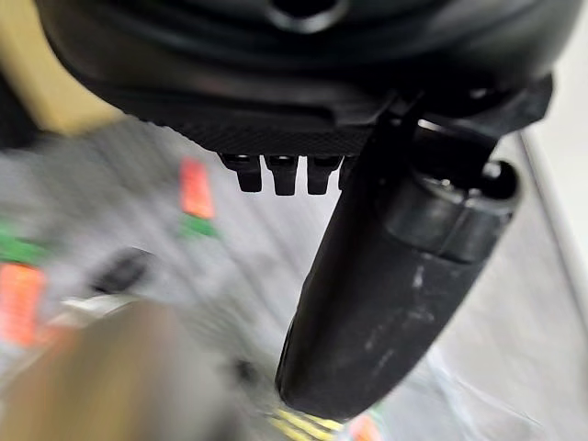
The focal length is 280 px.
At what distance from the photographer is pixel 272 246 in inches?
28.38

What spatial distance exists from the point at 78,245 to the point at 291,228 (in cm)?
45.5

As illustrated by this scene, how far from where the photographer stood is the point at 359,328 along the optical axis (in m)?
0.068

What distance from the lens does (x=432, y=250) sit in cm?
5.4

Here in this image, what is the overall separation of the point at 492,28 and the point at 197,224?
0.662m

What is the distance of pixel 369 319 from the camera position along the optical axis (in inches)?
2.60

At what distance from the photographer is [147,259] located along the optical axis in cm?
58.7

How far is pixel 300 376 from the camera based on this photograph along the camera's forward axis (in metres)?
0.084

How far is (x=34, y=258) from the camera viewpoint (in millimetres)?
507

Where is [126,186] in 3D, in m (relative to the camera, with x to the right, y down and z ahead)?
(-0.384, -0.098, 0.583)

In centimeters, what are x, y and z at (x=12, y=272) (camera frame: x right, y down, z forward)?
(-53.1, 6.8, 49.0)

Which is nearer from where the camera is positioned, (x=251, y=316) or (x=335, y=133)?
(x=335, y=133)

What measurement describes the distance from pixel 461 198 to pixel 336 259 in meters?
0.030

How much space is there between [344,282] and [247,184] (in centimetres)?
13.2

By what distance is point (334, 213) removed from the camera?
0.072m

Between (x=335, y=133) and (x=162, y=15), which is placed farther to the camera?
(x=335, y=133)

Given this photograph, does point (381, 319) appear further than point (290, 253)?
No
